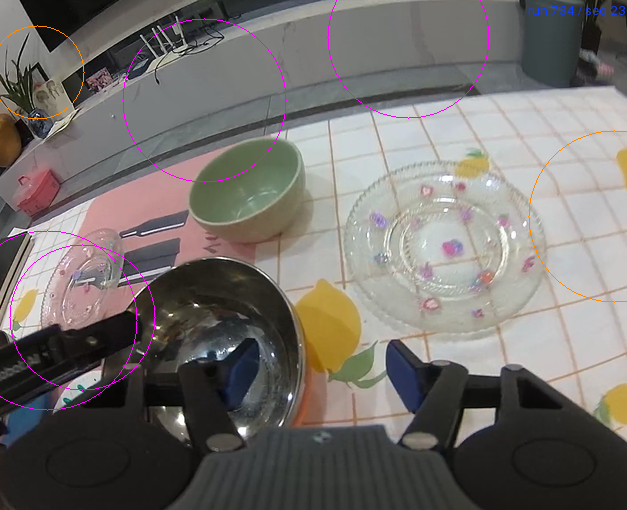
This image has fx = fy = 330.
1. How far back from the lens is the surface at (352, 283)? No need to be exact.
235 millimetres.
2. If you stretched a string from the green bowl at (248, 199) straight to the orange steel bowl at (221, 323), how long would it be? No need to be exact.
140 millimetres.
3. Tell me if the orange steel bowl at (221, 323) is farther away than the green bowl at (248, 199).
No.
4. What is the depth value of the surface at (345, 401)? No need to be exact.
190 millimetres.
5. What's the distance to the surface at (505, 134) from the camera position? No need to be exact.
282 millimetres.
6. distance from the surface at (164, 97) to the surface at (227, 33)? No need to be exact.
388 millimetres.
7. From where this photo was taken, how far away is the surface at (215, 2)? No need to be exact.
1112 millimetres.
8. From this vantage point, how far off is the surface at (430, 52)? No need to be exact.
1105 millimetres.
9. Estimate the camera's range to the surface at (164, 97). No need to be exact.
1233 millimetres.
